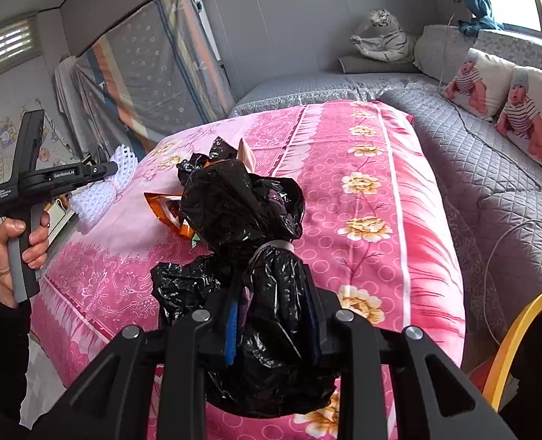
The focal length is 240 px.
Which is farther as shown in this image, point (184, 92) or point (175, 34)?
point (184, 92)

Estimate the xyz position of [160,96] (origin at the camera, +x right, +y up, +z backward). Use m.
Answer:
(-1.008, 1.104, -1.735)

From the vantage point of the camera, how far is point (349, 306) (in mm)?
171

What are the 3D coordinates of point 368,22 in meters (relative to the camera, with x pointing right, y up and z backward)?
(0.787, 1.585, -1.256)

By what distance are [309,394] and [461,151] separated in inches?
28.35

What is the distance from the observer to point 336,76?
61.33 inches

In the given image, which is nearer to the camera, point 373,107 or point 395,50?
point 373,107

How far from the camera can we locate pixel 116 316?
0.219 meters

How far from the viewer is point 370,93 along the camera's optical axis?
44.53 inches

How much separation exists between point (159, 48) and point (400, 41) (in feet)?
6.763

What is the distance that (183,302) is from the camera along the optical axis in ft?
0.375

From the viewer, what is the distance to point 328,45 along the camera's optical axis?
5.553ft

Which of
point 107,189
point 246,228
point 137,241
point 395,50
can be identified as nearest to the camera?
point 246,228

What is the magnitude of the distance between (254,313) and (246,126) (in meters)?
0.552

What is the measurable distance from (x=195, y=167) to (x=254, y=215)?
0.311 m

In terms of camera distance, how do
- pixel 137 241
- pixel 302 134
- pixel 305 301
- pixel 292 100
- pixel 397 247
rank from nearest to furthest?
pixel 305 301 < pixel 397 247 < pixel 137 241 < pixel 302 134 < pixel 292 100

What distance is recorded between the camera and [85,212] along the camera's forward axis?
19.9 cm

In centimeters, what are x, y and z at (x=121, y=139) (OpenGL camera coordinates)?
(-163.4, 85.7, -207.1)

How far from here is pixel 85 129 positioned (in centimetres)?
200.7

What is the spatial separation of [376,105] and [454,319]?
52.1 centimetres

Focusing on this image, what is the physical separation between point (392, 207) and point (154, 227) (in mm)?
340

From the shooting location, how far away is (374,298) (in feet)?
0.554

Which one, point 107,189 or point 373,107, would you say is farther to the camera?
point 373,107
